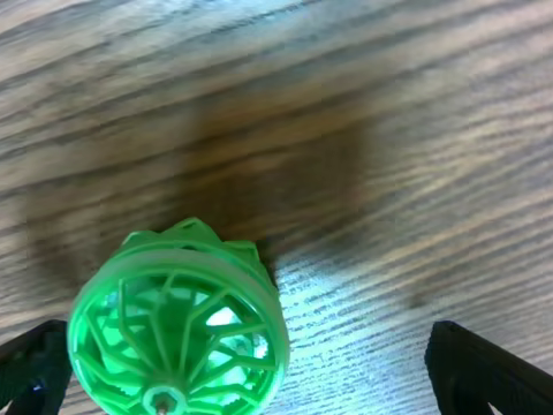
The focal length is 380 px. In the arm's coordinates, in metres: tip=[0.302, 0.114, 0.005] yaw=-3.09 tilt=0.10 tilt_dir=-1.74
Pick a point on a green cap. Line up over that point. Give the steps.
Green cap: pixel (180, 336)
Where the gripper would land: (243, 343)
Offset right in the picture: about -0.013 m
Offset up in the picture: about 0.013 m
Picture right, in the arm's axes = (cos(yaw), sin(yaw)) = (cos(-3.09), sin(-3.09)) = (-0.999, -0.052)
Picture up, in the arm's axes = (-sin(yaw), cos(yaw)) = (0.052, -0.999)
Move = offset right * picture right + offset up * picture up = -0.013 * (-0.999, -0.052) + 0.013 * (0.052, -0.999) = (0.014, -0.012) m
New position = tip + move = (0.302, 0.114) + (0.014, -0.012) = (0.316, 0.102) m
Length of the move = sqrt(0.014^2 + (-0.012)^2) = 0.018 m
Already lined up (within 0.02 m)? 0.018 < 0.02, so yes
